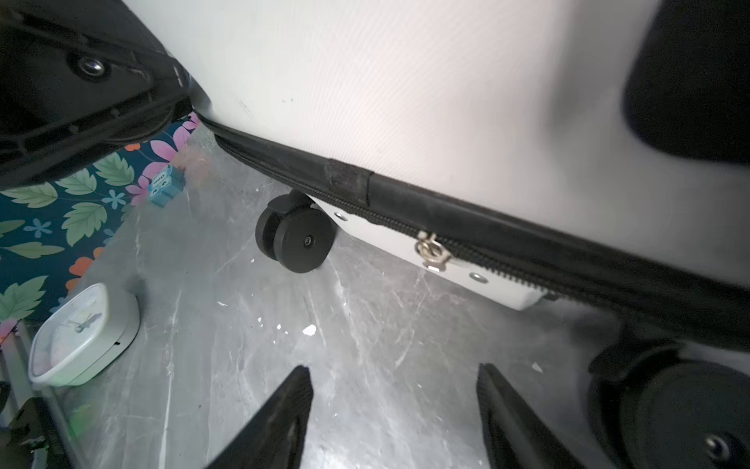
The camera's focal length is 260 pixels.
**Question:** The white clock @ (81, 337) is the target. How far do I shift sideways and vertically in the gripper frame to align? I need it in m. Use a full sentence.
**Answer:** In the end effector's frame, pointing the fingers straight at the white clock @ (81, 337) calls for a shift of 0.335 m to the left and 0.140 m down.

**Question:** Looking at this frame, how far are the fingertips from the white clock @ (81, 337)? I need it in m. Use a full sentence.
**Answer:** From the fingertips, the distance to the white clock @ (81, 337) comes to 0.391 m.

